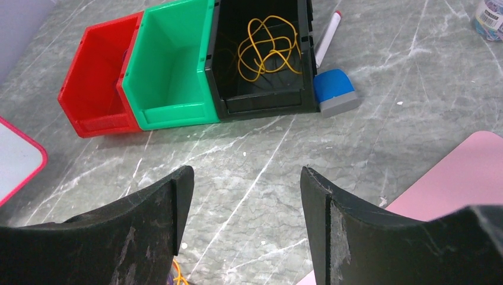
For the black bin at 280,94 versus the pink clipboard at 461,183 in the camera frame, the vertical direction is up.
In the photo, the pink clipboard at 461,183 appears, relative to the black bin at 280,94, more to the right.
